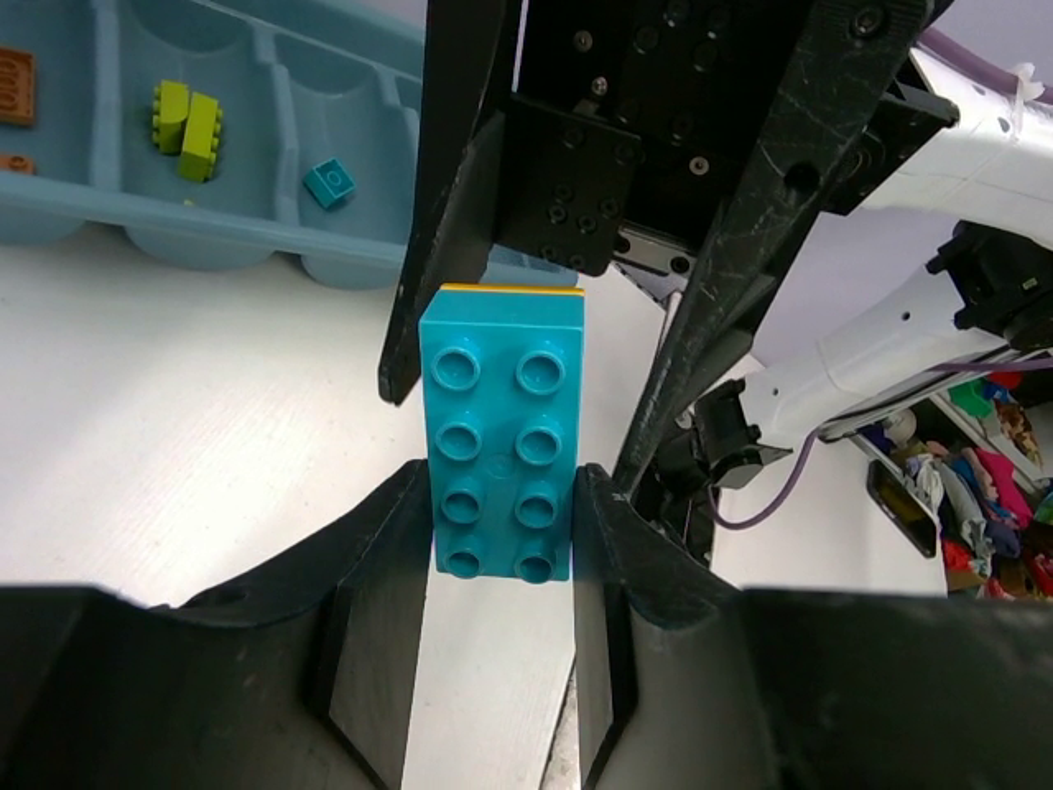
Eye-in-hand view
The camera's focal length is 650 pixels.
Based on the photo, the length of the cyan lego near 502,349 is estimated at 0.062 meters.
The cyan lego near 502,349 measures 0.029 meters across.
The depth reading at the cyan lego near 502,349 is 0.119 meters.
